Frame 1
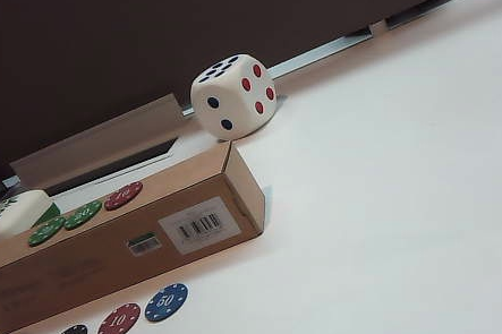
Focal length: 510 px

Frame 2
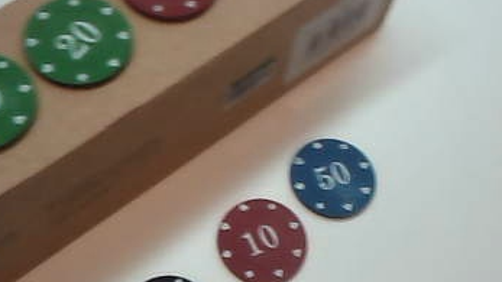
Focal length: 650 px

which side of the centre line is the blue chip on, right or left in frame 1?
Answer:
left
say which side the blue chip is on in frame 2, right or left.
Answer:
right
